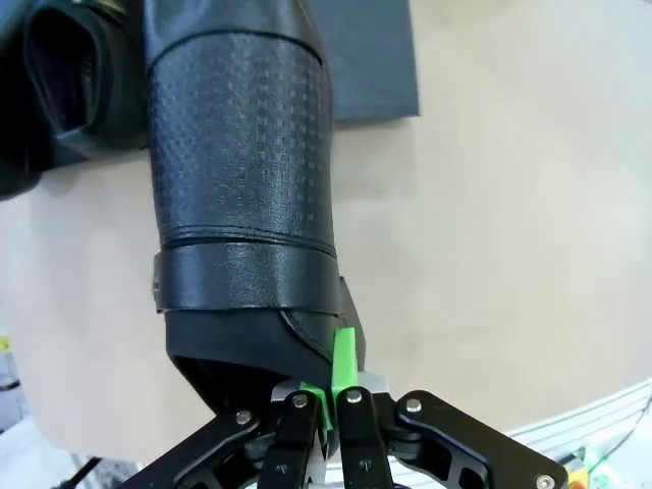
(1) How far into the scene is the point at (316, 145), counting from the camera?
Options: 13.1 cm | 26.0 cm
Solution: 13.1 cm
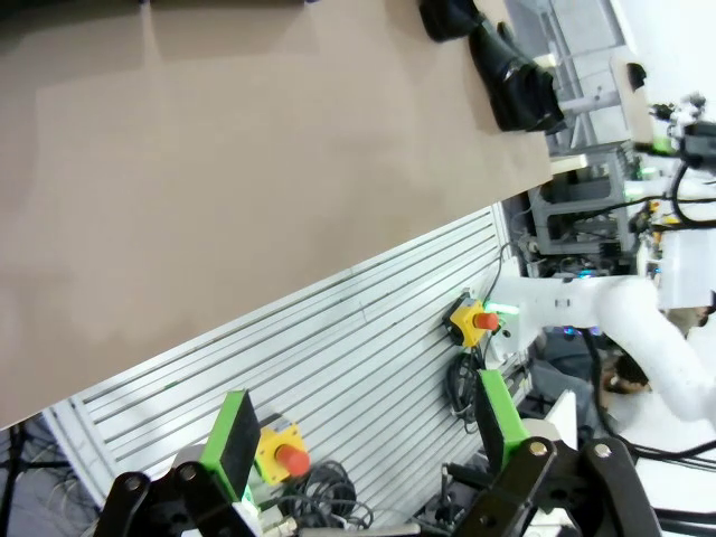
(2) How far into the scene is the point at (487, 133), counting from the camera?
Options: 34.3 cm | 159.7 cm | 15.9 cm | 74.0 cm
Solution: 74.0 cm
